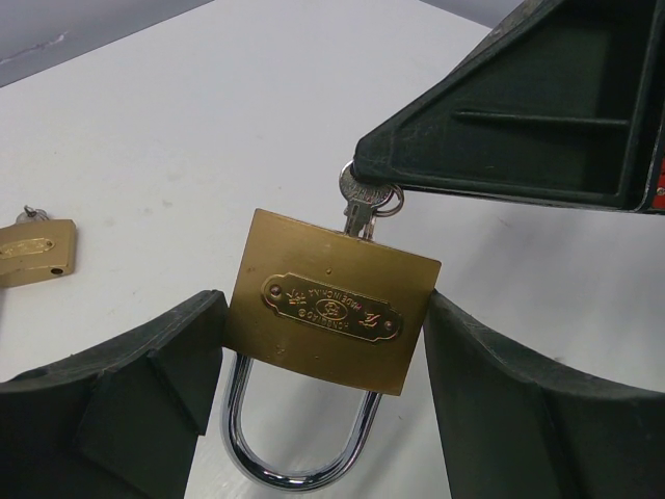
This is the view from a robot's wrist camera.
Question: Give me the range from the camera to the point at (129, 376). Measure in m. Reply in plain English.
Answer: The point at (129, 376) sits 0.080 m from the camera.

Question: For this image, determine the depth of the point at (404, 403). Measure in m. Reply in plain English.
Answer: Relative to the camera, the point at (404, 403) sits at a depth of 0.250 m.

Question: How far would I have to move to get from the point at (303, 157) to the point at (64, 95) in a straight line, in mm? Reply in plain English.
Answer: Measured in 3D, the distance from the point at (303, 157) to the point at (64, 95) is 267 mm.

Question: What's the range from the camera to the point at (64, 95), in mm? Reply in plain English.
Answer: The depth of the point at (64, 95) is 417 mm.

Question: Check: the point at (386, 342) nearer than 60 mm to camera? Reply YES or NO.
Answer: NO

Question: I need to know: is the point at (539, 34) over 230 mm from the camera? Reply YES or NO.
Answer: NO

